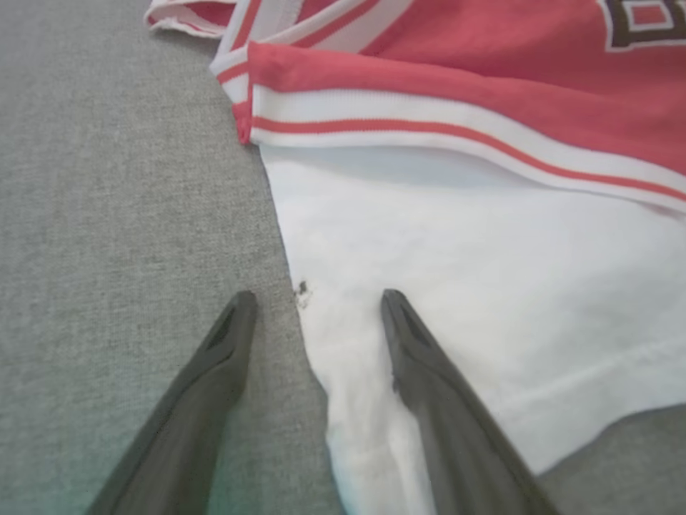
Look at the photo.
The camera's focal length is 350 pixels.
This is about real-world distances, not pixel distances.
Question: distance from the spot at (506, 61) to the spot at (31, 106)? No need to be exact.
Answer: Approximately 0.18 metres

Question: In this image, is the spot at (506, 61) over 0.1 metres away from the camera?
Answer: Yes

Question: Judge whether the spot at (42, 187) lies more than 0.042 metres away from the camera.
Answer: Yes

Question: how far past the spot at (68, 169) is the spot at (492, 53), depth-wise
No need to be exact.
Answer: Approximately 0.03 metres

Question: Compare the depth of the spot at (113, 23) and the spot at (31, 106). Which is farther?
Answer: The spot at (113, 23)

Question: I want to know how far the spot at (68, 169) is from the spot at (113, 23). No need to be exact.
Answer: Approximately 0.09 metres

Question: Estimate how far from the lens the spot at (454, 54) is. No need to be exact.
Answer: Approximately 0.14 metres

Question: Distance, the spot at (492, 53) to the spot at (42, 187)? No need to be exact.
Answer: Approximately 0.16 metres

